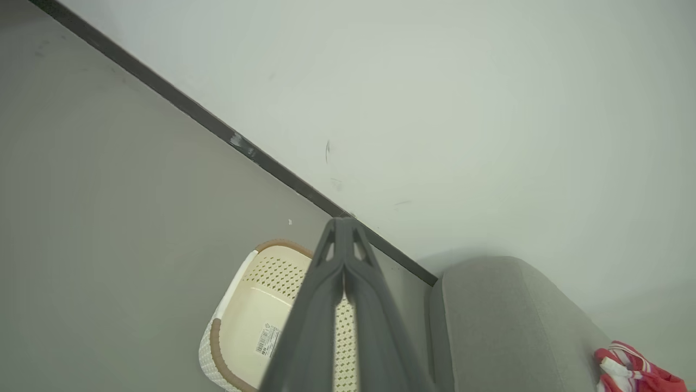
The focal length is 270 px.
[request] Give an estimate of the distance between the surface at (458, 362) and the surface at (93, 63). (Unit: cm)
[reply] 106.0 cm
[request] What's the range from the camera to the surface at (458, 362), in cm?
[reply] 61.6 cm
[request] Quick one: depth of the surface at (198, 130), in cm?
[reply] 63.7 cm
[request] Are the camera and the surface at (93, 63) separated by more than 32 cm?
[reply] yes
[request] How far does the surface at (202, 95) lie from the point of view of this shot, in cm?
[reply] 61.7 cm
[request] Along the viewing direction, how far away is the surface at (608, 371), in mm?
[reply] 482 mm
